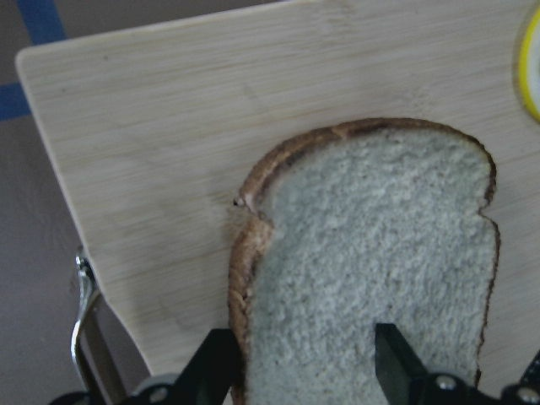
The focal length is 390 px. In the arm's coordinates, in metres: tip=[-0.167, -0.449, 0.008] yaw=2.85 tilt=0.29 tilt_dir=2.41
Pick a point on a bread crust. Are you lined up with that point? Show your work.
Bread crust: pixel (251, 242)
Spot straight below the gripper: (301, 346)
Gap right in the image ~ -0.023 m
Gap up in the image ~ 0.054 m
Image right, in the arm's axes = (cos(yaw), sin(yaw)) = (cos(2.85), sin(2.85)) = (-0.958, 0.287)
Image up, in the arm's axes = (-sin(yaw), cos(yaw)) = (-0.287, -0.958)
Move = gap right * image right + gap up * image up = -0.023 * (-0.958, 0.287) + 0.054 * (-0.287, -0.958) = (0.007, -0.058) m
Target = tip + move = (-0.167, -0.449) + (0.007, -0.058) = (-0.160, -0.507) m
Length of the move = sqrt(0.007**2 + (-0.058)**2) = 0.058 m
Lined up (within 0.02 m)? 0.058 >= 0.02, so no
